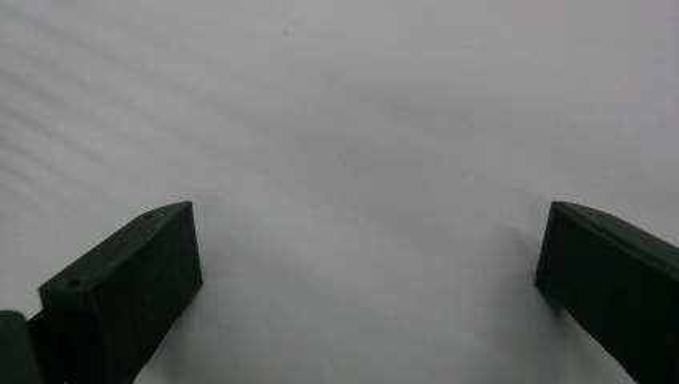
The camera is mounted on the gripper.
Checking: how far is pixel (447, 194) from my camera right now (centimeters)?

11 centimeters or so.

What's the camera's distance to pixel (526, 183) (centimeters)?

Close to 11 centimeters.

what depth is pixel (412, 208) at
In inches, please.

It's about 4 inches away.

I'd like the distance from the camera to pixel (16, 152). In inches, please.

It's roughly 5 inches from the lens.

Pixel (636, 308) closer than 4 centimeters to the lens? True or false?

False

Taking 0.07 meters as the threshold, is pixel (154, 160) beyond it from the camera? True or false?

True

